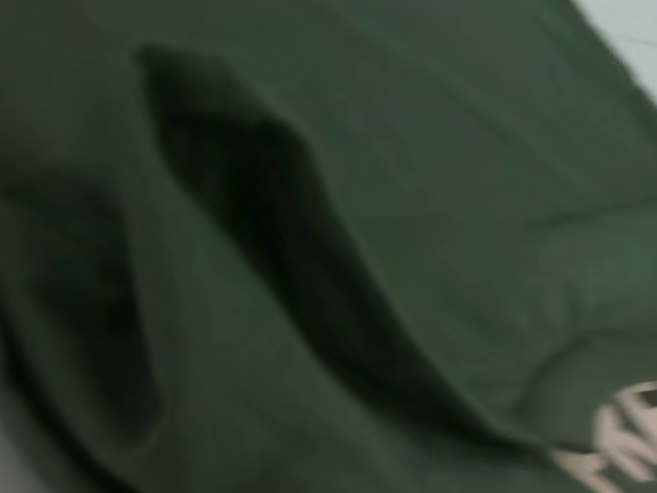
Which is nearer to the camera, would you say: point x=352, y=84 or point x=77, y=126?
point x=77, y=126

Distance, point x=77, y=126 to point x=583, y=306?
about 23.2 cm

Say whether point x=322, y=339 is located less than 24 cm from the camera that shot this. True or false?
false

